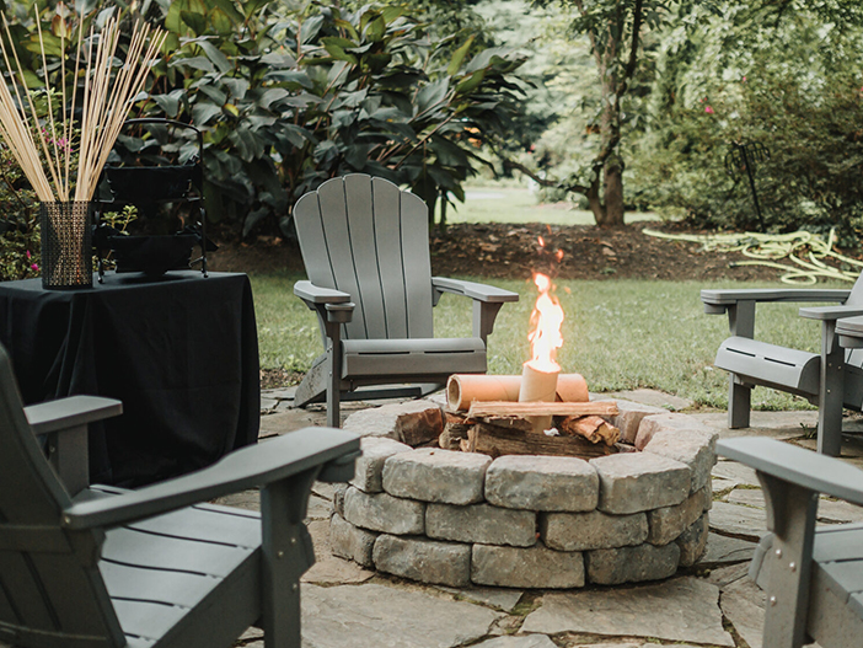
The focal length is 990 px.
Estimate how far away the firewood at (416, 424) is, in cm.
292.4
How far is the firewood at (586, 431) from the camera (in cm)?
272.3
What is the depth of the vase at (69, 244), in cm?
290.8
